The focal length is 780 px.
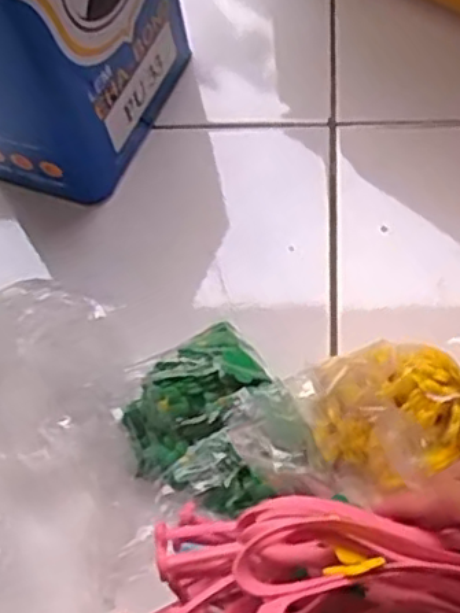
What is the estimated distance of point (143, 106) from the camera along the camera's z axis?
0.542 m

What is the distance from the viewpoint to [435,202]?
2.392ft

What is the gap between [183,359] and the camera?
439 millimetres

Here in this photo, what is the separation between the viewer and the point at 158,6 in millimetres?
519

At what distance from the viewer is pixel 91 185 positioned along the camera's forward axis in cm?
53.2

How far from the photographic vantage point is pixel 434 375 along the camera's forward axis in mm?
404

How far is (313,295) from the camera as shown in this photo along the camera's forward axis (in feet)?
2.895

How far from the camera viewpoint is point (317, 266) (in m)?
0.841

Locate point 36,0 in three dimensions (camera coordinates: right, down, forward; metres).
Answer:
(-0.099, -0.158, 0.399)

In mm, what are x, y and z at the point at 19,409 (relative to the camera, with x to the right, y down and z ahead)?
(-114, 55, 445)

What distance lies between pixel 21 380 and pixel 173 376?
83mm

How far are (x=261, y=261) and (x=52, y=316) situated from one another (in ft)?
1.352

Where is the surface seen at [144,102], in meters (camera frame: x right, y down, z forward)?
(-0.059, -0.144, 0.542)

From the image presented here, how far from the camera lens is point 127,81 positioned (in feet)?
1.680

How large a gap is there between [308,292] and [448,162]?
0.766 ft
